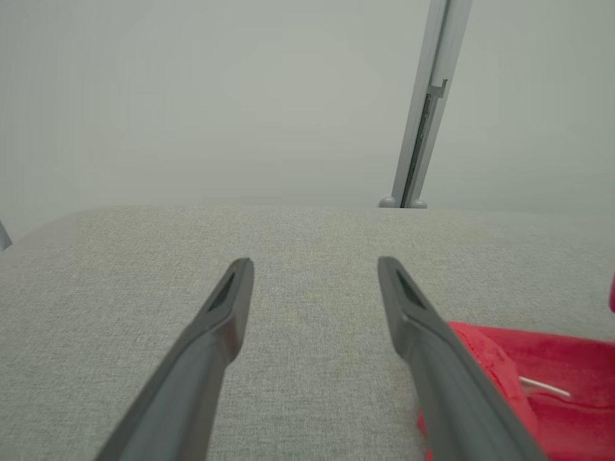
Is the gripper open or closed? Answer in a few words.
It is open.
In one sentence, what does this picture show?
Two gripper fingers reach over a grey textured surface, with a red object at the lower right and a pale wall with a metal post behind.
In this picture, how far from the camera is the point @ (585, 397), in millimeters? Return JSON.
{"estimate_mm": 172}
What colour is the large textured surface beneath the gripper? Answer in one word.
Grey
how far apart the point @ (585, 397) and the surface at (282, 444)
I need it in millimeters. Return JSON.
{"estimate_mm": 184}
